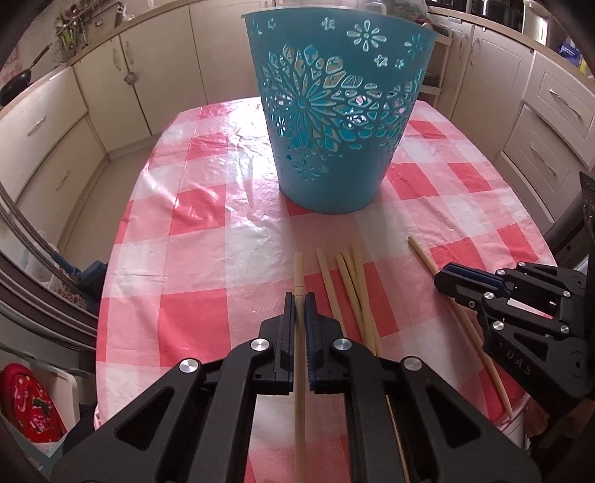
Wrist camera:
The range from the camera to the teal cut-out basket at (334, 123) is 11.8 cm.
Between the spot at (141, 271) and the red-and-white checked tablecloth at (193, 207), the nearer to the camera turns out to be the spot at (141, 271).
From the lens, the spot at (232, 262) is about 16.9 cm away.
In this image, the depth of the spot at (108, 318) is roughly 13.4 cm.
Along the camera's viewing axis, the spot at (331, 298) is 15.0 cm out.
From the lens, the spot at (370, 64) is about 8.3 cm away.
